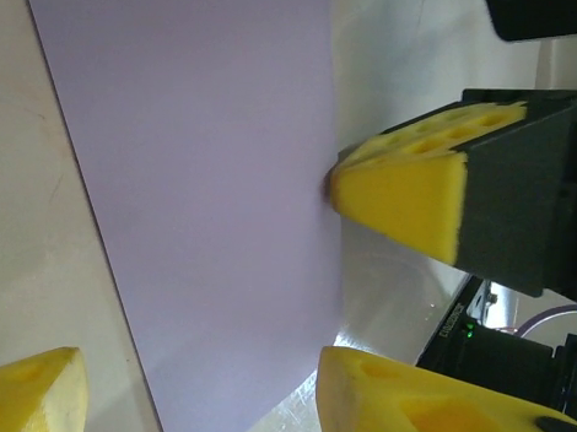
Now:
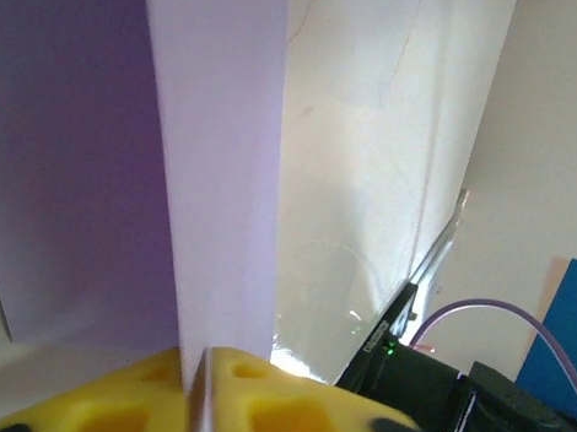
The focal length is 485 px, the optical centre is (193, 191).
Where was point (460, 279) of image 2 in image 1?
hidden
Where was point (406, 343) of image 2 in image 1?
[490, 325]
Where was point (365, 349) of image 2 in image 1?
[441, 333]
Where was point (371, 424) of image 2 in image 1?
on the gripper
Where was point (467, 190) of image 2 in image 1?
hidden
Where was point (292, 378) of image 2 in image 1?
on the gripper
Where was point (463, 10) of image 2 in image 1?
out of view
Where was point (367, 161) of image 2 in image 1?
hidden
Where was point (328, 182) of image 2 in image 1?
hidden
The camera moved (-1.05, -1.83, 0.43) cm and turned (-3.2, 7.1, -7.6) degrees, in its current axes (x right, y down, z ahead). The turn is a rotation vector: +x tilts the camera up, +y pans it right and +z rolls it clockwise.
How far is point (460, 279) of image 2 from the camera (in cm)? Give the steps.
In image 1: hidden, so can't triangulate
Estimated depth ≈ 65.3 cm
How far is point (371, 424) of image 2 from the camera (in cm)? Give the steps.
In image 1: it moves with the camera, so can't triangulate
Estimated depth ≈ 6.3 cm
